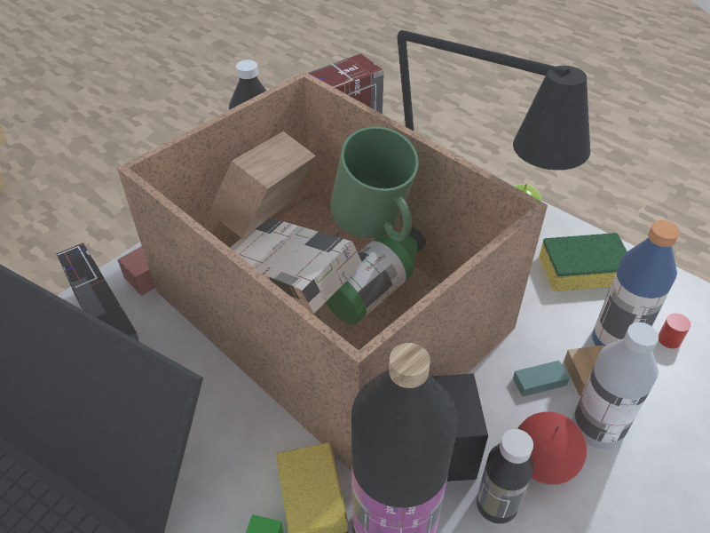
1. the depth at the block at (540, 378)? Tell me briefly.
I'd say 85.1 centimetres.
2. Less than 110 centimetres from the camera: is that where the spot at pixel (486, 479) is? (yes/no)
Yes
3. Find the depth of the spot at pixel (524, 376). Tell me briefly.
Close to 85.3 centimetres.
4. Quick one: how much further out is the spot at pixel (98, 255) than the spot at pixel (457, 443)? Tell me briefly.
My estimate is 159.0 centimetres.
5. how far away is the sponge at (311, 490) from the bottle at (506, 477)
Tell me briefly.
My estimate is 20.6 centimetres.
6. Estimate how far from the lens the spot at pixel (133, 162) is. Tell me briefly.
82.0 centimetres from the camera.
